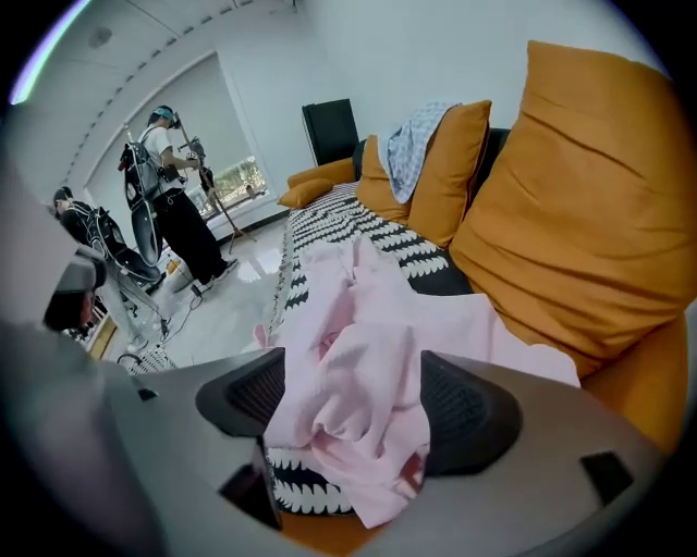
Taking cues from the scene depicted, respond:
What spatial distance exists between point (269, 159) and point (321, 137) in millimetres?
876

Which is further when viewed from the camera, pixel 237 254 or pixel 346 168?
pixel 237 254

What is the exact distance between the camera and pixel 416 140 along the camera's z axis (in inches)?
12.81

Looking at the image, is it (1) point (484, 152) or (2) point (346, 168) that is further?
(2) point (346, 168)

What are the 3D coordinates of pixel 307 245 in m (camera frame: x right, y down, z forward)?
(-0.137, -0.090, 0.531)

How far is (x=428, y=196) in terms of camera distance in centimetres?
36.1

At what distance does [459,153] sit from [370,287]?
336 millimetres

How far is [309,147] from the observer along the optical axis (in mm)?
1594

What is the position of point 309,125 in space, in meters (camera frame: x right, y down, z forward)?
(-0.311, -1.161, 1.032)

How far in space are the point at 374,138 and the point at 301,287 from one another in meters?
0.748

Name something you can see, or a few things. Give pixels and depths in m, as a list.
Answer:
- pink garment (370, 359): 0.139 m

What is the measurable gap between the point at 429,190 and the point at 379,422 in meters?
0.439

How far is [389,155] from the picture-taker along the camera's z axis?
41.2cm

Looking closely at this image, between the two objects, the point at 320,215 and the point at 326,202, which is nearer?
the point at 320,215

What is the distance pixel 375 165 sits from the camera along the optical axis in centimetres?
57.3

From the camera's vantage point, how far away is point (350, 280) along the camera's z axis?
0.246 m

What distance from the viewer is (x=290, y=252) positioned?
0.544m

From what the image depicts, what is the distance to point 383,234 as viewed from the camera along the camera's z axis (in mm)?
458
